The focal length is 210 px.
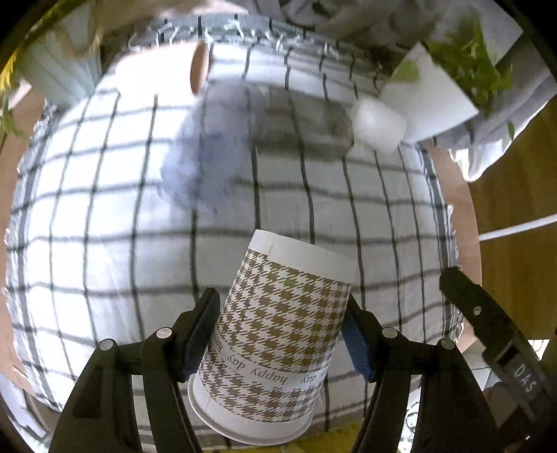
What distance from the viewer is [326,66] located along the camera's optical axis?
0.896 ft

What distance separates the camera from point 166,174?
0.182 metres

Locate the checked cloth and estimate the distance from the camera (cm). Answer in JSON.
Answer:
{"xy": [104, 244], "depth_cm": 15.4}

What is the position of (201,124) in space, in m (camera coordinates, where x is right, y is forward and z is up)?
(-0.082, 0.200, 0.120)

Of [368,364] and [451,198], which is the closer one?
[368,364]

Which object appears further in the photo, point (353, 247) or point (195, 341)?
point (353, 247)

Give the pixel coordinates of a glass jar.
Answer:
(305, 126)

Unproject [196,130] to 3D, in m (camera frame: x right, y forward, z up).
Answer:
(-0.086, 0.197, 0.113)

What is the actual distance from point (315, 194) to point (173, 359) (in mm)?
198

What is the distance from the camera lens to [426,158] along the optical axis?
29.4 cm

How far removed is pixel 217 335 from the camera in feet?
0.272

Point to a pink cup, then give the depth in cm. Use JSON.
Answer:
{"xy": [164, 73], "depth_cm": 15.1}

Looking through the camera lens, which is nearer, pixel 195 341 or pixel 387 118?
pixel 195 341

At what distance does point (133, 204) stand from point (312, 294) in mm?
182

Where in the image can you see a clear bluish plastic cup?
[205,146]

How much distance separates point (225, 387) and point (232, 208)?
0.152 m

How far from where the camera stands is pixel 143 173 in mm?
175

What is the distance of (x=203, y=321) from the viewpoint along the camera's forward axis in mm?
84

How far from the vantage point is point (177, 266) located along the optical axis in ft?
0.561

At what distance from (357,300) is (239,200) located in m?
0.160

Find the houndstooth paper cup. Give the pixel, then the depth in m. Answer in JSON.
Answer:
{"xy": [279, 335], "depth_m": 0.074}

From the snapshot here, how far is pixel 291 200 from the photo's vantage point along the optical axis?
21.1cm
